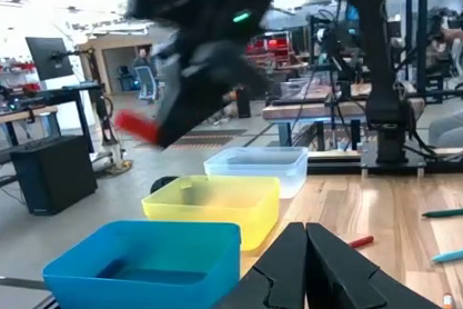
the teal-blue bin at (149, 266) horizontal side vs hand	left
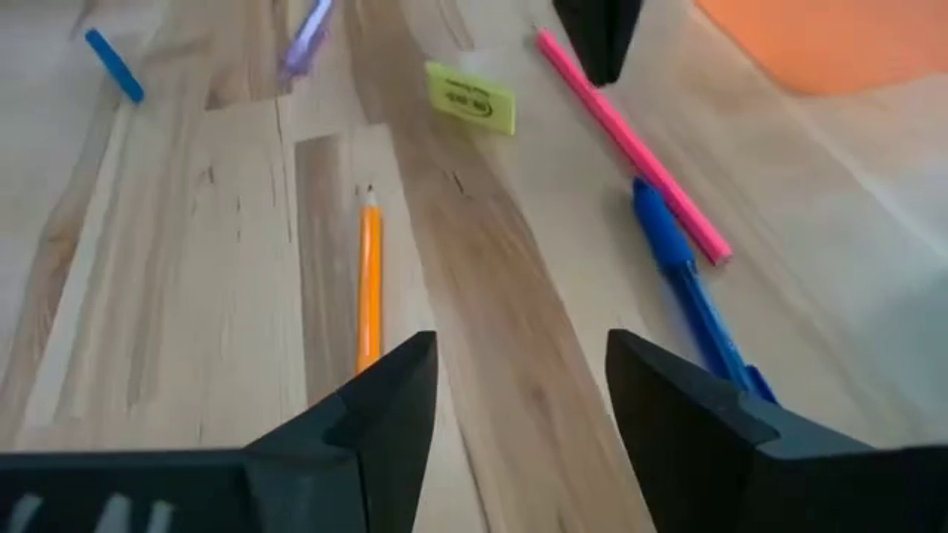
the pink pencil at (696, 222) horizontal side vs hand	right
